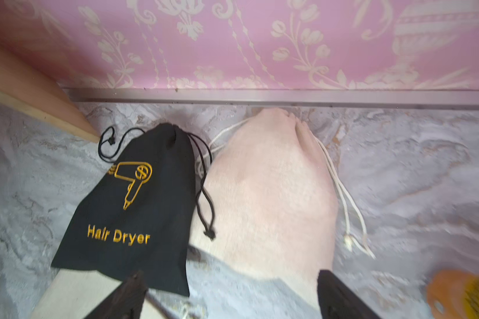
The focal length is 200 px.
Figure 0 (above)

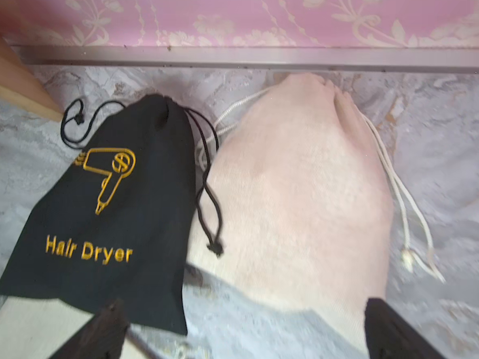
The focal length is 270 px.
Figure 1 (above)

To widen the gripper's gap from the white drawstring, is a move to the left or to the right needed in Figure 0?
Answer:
left
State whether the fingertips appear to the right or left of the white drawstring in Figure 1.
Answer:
left
